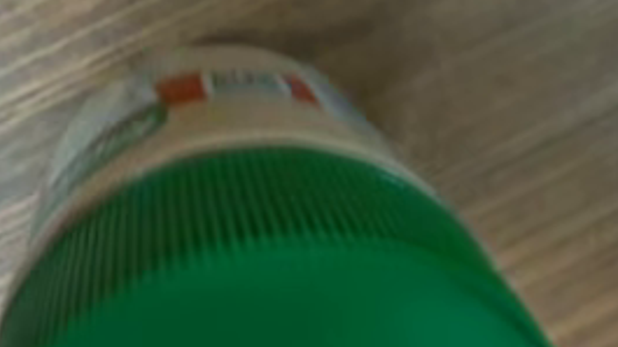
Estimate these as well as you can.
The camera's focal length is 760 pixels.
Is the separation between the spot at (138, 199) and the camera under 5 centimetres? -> Nope.
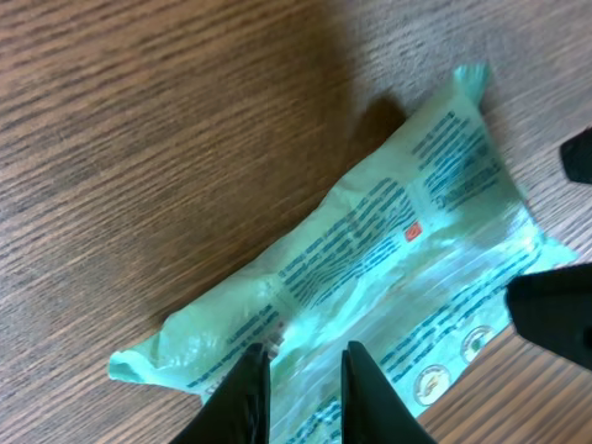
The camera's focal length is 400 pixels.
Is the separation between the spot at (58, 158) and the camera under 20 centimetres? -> Yep.
